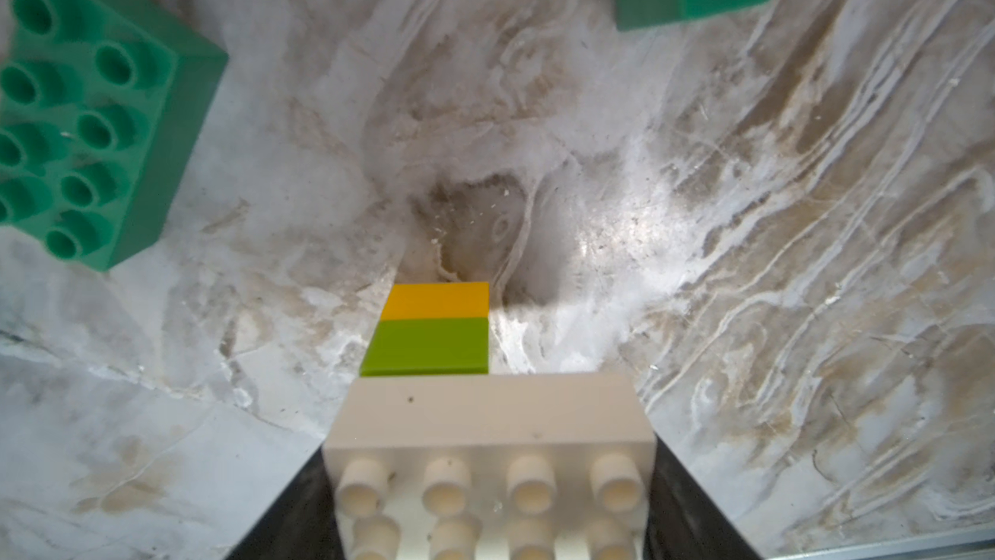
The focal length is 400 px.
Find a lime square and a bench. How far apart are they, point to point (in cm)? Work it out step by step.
Lime square: pixel (425, 348), depth ≈ 10.1 cm
Bench: pixel (732, 223), depth ≈ 12.3 cm
Offset in the image plane ≈ 9.5 cm
Depth offset = 12.3 − 10.1 = 2.2 cm
Straight-line distance = √(offset in the image plane² + depth offset²) = √(9.5² + 2.2²) = 9.8 cm
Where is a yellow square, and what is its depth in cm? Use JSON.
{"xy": [435, 300], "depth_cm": 11.8}
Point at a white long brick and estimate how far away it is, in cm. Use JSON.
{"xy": [485, 404], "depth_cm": 8.2}
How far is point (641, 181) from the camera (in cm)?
11.8
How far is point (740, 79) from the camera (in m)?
0.108
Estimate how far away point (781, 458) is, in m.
0.159
